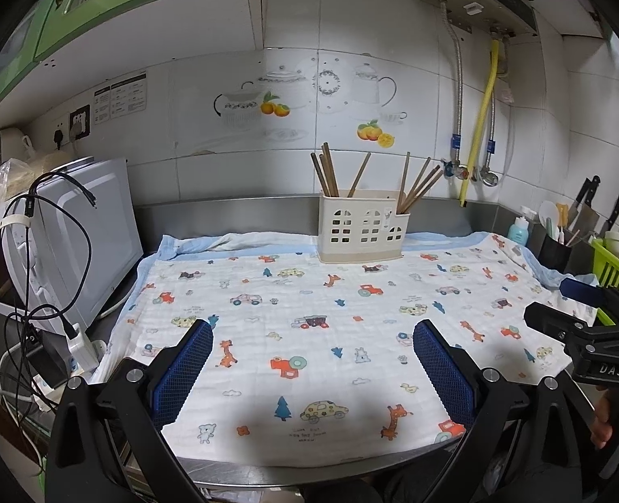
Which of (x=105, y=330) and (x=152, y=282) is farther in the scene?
(x=152, y=282)

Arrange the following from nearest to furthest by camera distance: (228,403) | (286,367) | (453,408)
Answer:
(453,408)
(228,403)
(286,367)

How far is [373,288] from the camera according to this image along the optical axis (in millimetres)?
444

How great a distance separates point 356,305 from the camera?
39.9cm

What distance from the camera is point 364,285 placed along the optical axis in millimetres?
452

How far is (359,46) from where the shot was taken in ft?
1.42

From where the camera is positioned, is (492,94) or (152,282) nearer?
(152,282)

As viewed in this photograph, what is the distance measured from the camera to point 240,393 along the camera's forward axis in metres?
0.25

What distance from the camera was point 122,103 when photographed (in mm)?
396

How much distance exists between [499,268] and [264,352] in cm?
58.4

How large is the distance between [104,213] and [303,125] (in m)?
0.46

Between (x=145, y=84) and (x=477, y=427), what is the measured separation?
709 millimetres

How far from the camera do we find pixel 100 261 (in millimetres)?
336

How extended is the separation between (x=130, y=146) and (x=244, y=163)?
305 mm

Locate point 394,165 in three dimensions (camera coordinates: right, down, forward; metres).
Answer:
(0.217, -0.221, 0.587)

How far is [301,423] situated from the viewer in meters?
0.22

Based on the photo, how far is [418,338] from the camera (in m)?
0.10

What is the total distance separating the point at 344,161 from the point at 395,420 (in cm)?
53.3

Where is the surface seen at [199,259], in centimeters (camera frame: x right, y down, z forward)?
(-24.4, 1.8, 51.5)

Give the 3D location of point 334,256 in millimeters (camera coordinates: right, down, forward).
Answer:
(51, 10, 517)

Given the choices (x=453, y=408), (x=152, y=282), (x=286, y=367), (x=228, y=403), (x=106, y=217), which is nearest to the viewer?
(x=453, y=408)

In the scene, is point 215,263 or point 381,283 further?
point 215,263

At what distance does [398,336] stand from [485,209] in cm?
61.0
